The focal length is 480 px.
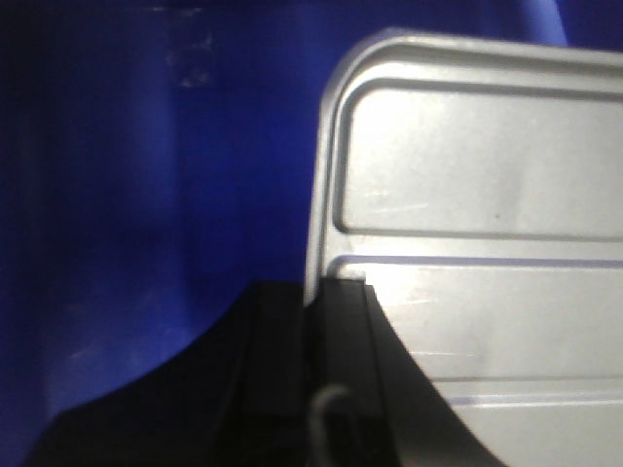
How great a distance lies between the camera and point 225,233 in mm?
301

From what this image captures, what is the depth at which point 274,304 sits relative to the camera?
106mm

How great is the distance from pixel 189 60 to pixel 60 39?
80 millimetres

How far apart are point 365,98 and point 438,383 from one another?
82 millimetres

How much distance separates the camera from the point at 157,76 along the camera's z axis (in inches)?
12.33

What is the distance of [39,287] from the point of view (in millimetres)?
277

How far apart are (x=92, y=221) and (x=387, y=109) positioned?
22.7 cm

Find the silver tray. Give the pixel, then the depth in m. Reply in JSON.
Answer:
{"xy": [487, 195], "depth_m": 0.128}

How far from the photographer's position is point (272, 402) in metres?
0.078

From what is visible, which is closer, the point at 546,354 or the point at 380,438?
the point at 380,438

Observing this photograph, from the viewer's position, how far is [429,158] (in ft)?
0.407

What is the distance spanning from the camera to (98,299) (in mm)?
282

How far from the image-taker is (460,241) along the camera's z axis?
0.130 metres

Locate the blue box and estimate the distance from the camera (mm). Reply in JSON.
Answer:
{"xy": [147, 195], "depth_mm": 298}

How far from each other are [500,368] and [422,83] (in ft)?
0.275

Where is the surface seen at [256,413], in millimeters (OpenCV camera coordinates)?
(-7, 32, 76)

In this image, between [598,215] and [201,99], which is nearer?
[598,215]

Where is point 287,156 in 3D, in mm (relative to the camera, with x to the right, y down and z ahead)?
(-9, -37, 319)

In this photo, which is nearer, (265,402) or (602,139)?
(265,402)
